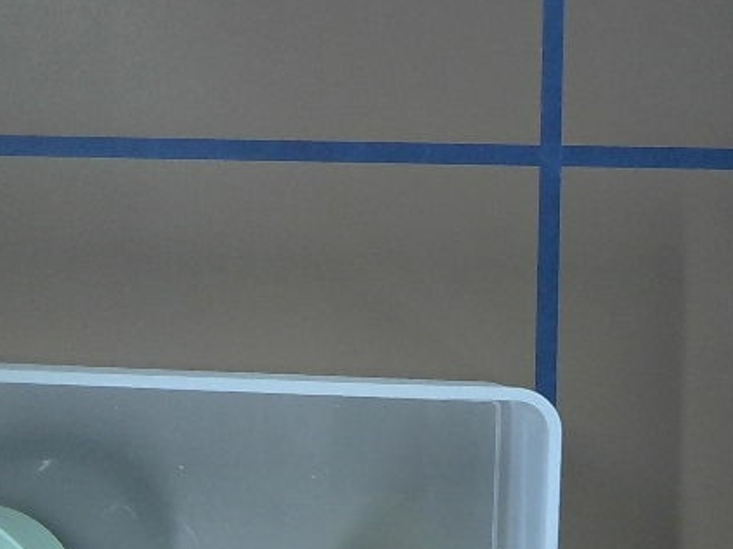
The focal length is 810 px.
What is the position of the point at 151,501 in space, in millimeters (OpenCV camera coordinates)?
(-98, 104, 383)

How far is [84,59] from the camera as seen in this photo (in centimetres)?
39.5

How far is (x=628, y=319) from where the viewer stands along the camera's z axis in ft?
1.181

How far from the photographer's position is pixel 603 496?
0.359 meters

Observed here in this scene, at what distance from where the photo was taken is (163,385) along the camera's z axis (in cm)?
29.2

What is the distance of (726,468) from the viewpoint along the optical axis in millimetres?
352

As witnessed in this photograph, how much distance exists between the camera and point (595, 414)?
0.360 meters

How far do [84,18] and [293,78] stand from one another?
106 millimetres

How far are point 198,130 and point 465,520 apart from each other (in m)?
0.219

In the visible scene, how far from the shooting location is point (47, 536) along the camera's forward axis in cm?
37.8

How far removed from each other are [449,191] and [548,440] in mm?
143

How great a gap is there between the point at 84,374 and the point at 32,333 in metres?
0.119

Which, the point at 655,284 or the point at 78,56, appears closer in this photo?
the point at 655,284

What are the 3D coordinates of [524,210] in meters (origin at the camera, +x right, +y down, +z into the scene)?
(0.073, -0.030, 0.367)

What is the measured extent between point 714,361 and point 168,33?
0.974ft

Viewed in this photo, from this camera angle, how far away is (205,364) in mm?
383

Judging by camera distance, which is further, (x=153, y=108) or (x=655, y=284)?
(x=153, y=108)

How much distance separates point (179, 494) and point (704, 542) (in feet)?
0.781

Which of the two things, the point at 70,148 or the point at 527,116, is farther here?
the point at 70,148

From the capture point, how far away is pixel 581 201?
0.364 m

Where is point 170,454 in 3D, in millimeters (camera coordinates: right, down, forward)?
(-89, 82, 382)
